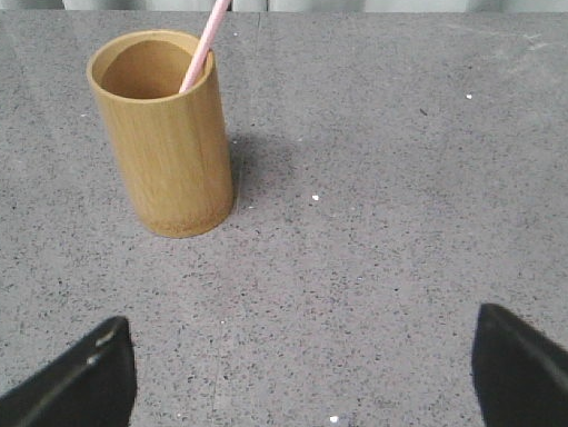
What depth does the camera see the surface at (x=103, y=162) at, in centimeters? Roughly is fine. 47 cm
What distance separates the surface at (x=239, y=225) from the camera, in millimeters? 421 mm
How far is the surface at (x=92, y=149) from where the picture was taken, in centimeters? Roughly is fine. 48 cm
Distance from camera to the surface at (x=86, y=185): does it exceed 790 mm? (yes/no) no
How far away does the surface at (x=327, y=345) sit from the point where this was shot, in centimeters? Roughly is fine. 35 cm
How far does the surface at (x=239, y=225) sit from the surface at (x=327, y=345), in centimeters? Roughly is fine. 12 cm
